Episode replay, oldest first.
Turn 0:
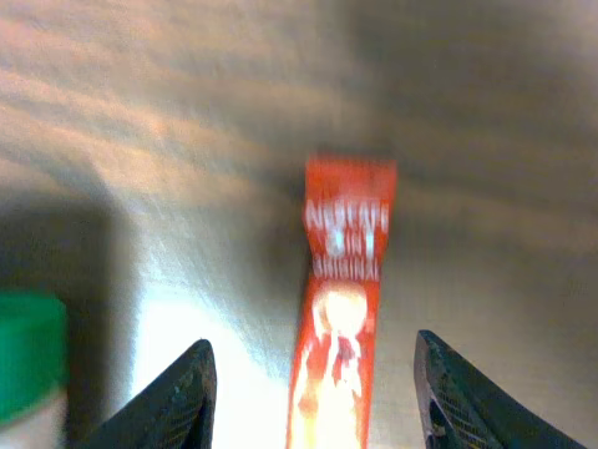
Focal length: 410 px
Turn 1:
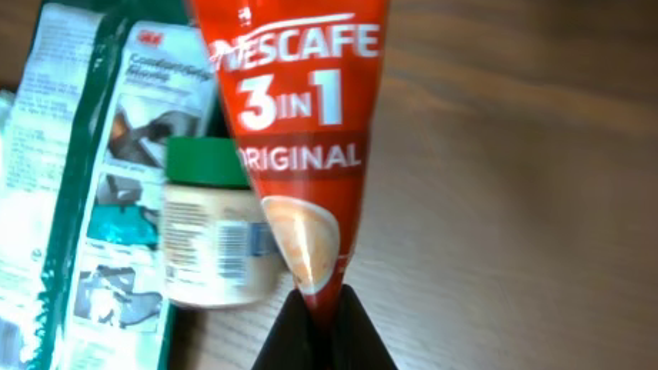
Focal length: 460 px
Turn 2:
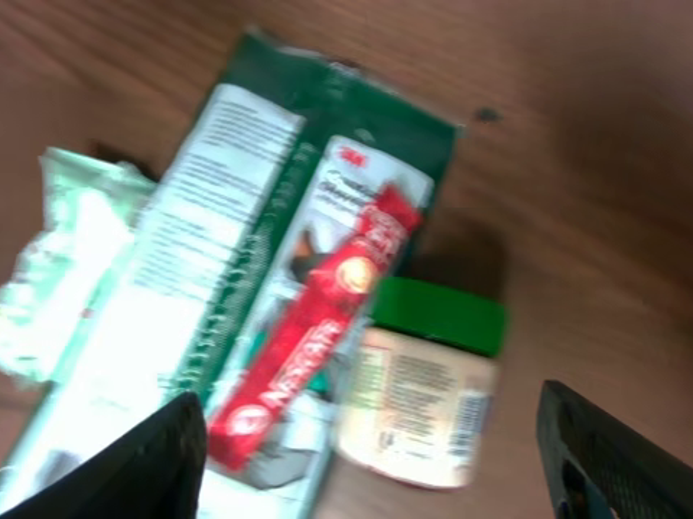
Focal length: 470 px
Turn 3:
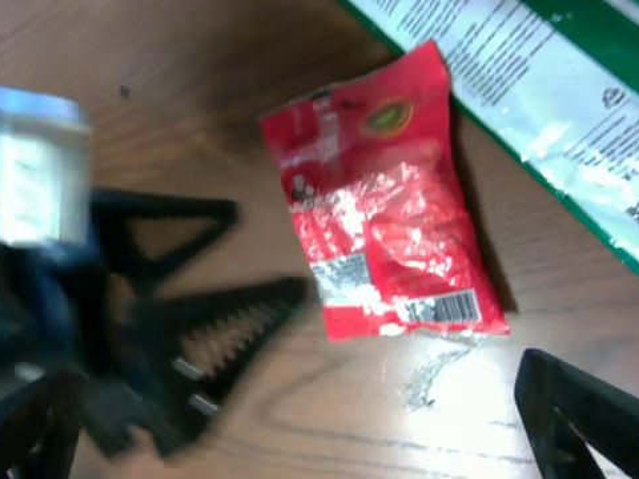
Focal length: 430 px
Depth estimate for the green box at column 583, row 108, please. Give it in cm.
approximately 20.7cm

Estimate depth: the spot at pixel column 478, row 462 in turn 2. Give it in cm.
approximately 25.1cm

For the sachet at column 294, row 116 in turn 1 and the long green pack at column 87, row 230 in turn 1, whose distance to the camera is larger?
the long green pack

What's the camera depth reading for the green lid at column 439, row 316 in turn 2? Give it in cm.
approximately 20.2cm

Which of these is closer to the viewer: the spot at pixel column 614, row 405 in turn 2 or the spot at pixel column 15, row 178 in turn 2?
the spot at pixel column 614, row 405 in turn 2

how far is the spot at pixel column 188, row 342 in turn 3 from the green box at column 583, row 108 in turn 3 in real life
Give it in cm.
approximately 20.2cm

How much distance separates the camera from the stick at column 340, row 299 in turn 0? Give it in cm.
approximately 14.0cm

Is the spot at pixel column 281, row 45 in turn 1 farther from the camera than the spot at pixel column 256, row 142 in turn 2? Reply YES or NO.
NO

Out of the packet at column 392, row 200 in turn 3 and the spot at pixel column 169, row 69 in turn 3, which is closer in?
the packet at column 392, row 200 in turn 3

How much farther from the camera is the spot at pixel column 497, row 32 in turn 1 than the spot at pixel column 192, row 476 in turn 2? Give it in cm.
15.0cm

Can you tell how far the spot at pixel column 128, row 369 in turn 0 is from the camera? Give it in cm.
approximately 14.3cm

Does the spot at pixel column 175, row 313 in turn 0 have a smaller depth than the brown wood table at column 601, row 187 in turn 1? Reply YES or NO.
YES

